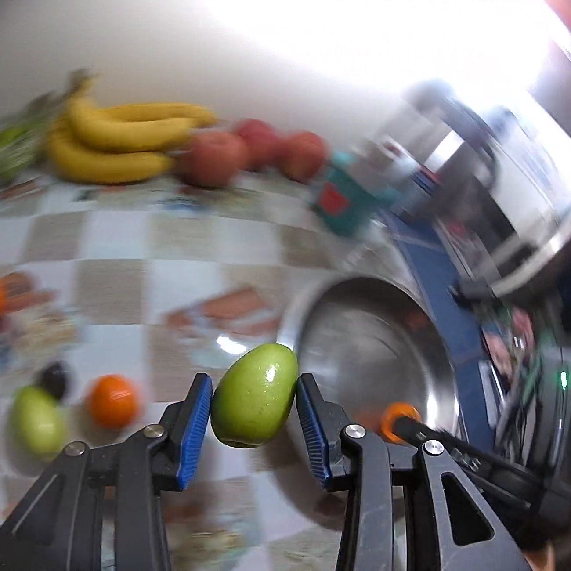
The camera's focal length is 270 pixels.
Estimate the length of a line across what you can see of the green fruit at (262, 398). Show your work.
Physical size ~ 3.4 cm
Opposite edges: (222, 378), (290, 412)
Size in the image = sqrt((290 - 222)**2 + (412 - 378)**2) = 76 px
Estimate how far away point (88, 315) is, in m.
0.188
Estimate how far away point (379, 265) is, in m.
0.336
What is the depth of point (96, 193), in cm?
24.1
